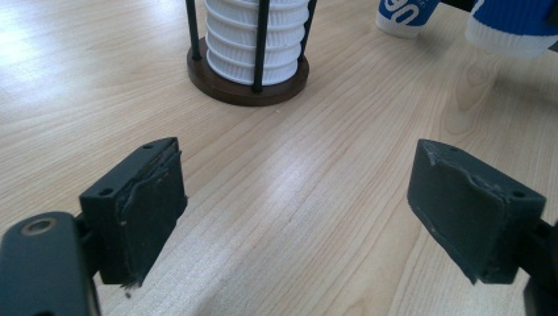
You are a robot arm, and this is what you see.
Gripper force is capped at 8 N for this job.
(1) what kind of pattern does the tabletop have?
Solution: light wood grain
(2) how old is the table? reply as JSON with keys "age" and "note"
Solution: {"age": null, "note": "can't tell the table's age from a photo"}
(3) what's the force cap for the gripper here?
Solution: The gripper force is capped at 8 N.
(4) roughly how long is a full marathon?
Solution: about 42.2 km
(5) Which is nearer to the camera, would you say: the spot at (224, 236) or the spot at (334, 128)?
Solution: the spot at (224, 236)
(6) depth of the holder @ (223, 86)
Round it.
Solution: 22 centimeters
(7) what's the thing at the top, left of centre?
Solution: rack with a stack of white ribbed items
